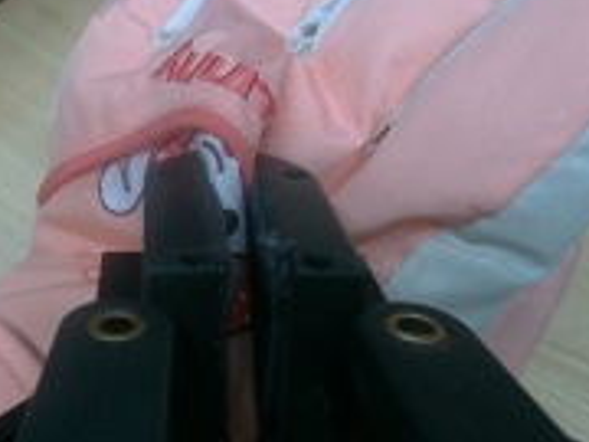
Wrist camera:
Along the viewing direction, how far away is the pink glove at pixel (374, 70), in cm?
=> I'd estimate 11.5 cm.
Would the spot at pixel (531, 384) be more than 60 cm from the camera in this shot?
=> Nope.
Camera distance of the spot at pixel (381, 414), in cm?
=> Roughly 6.7 cm from the viewpoint.
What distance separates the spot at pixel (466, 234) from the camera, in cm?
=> It's 10.7 cm away.
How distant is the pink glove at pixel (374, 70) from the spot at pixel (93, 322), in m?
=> 0.065 m
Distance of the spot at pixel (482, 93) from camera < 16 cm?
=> Yep.
